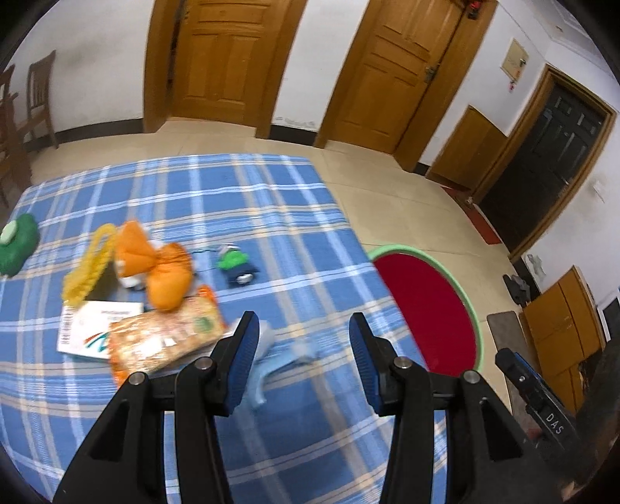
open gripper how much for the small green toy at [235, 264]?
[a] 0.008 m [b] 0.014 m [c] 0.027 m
c
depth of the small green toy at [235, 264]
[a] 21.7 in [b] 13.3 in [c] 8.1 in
c
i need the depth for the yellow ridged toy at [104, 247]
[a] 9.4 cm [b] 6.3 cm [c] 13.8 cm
c
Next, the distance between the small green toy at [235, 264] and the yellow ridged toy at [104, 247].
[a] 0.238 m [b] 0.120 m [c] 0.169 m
b
